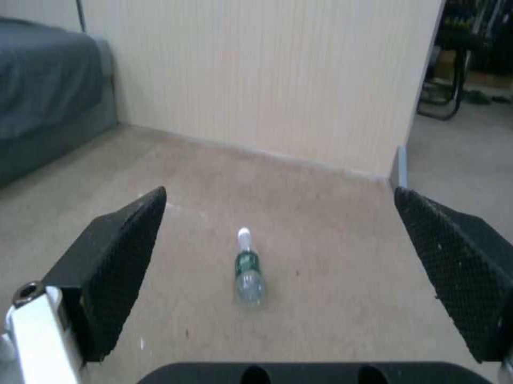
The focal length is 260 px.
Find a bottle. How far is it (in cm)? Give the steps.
Position in the image: (248, 274)
Opposite edges: (234, 267), (260, 266)
Apparent size = √((260 − 234)² + (267 − 266)²) = 26 px
True size ≈ 5.3 cm
Depth = focal length × true size / apparent size = 260 × 5.3 / 26 = 53.0 cm
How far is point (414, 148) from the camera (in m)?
1.37
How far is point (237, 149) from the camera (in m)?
1.17
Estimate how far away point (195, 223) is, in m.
0.75
